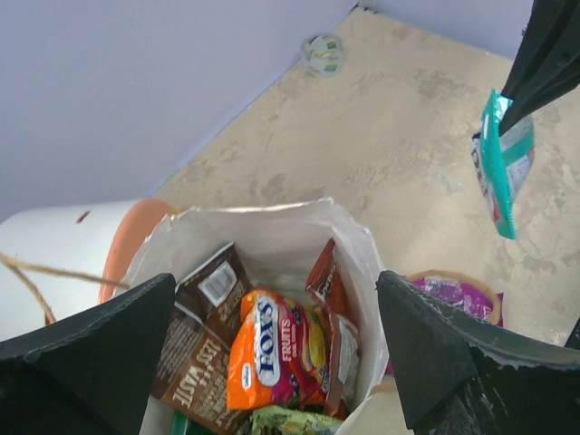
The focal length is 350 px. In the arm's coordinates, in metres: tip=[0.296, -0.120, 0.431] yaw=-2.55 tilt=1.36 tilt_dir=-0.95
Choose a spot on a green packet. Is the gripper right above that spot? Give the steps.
Green packet: at (291, 421)
Spot straight below the gripper: (325, 372)
Gap right in the image ≈ -0.032 m
Gap up in the image ≈ -0.050 m
Image right, in the arm's axes = (cos(yaw), sin(yaw)) = (cos(-2.55), sin(-2.55)) = (-0.830, -0.558)
Image up, in the arm's axes = (-sin(yaw), cos(yaw)) = (0.558, -0.830)
Move = gap right · image right + gap up · image up = -0.032 · (-0.830, -0.558) + (-0.050) · (0.558, -0.830) = (-0.001, 0.059) m
Target = tip + move = (0.296, -0.120) + (-0.001, 0.059) = (0.295, -0.061) m
Distance to move = √((-0.001)² + 0.059²) = 0.059 m
Lined up (within 0.02 m)? 0.059 ≥ 0.02, so no
